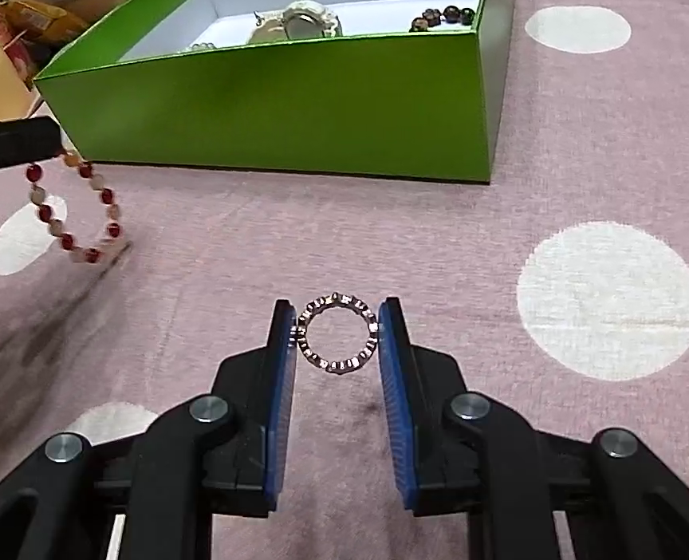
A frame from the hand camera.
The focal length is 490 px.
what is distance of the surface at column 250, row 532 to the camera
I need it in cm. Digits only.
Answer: 14.4
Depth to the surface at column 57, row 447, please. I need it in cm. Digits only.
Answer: 7.0
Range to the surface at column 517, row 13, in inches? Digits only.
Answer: 11.3
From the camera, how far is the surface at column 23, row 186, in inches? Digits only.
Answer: 12.3
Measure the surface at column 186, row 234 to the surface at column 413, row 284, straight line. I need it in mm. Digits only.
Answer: 118
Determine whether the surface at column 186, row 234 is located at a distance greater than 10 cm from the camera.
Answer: Yes
